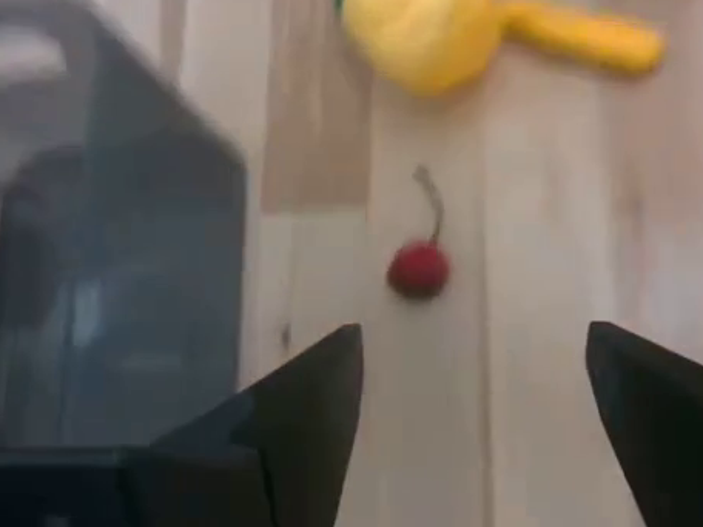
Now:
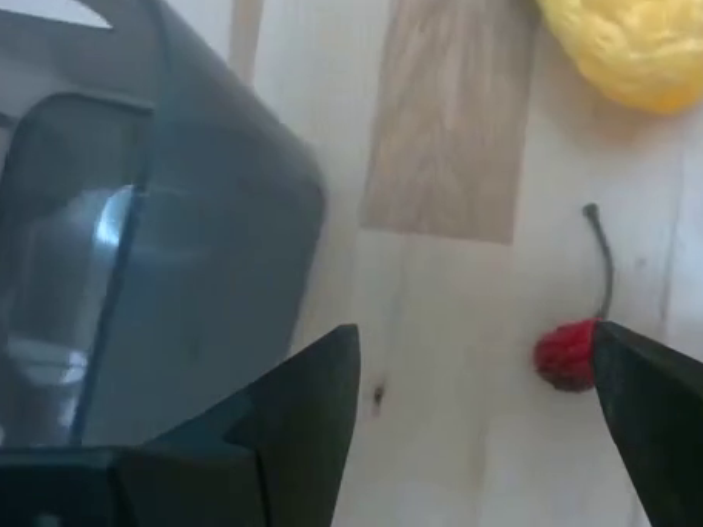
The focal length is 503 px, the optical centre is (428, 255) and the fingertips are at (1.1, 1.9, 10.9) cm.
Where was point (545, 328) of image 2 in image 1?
[394, 256]
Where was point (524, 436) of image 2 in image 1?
[393, 345]
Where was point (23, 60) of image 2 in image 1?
[7, 124]
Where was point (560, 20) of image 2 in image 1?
[363, 40]
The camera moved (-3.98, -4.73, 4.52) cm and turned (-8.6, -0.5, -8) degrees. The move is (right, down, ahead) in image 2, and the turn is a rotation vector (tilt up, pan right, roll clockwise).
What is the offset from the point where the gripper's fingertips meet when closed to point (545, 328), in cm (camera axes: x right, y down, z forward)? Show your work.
Match in image 1: (394, 256)
Lens distortion: small
Corrected for the turn = (394, 256) rotated by (8.6, 0.5, 8) degrees = (404, 176)
Parallax in y = 176 - 328 = -152 px
Pixels from centre = 176 - 255 = -79 px
Depth = (focal length * move down - pixels from centre * move ahead) / parallax = (503 * (-4.73) - (-79) * 4.52) / (-152) = (-2379.19 - (-357.08)) / (-152) = -2022.11 / (-152) = 13.3 cm
Right of the camera = (x - centre x) * depth / focal length = (545 - 428) * 13.3 / 503 = 3.1 cm
Down from the camera = (y - centre y) * depth / focal length = (328 - 255) * 13.3 / 503 = 1.9 cm
From the fingertips = (right, down, depth) - fingertips = (3.1, 1.9, 13.3) - (1.1, 1.9, 10.9) = (2.0, 0.0, 2.4) cm
Between the fingers? no
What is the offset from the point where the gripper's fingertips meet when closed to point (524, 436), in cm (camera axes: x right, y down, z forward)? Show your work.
Match in image 1: (393, 345)
Lens distortion: small
Corrected for the turn = (393, 345) rotated by (8.6, 0.5, 8) degrees = (391, 263)
Parallax in y = 263 - 436 = -173 px
Pixels from centre = 263 - 255 = 8 px
Depth = (focal length * move down - pixels from centre * move ahead) / parallax = (503 * (-4.73) - 8 * 4.52) / (-173) = (-2379.19 - 36.16) / (-173) = -2415.35 / (-173) = 14.0 cm
Right of the camera = (x - centre x) * depth / focal length = (524 - 428) * 14.0 / 503 = 2.7 cm
Down from the camera = (y - centre y) * depth / focal length = (436 - 255) * 14.0 / 503 = 5.0 cm
From the fingertips = (right, down, depth) - fingertips = (2.7, 5.0, 14.0) - (1.1, 1.9, 10.9) = (1.6, 3.1, 3.1) cm
Between the fingers? no
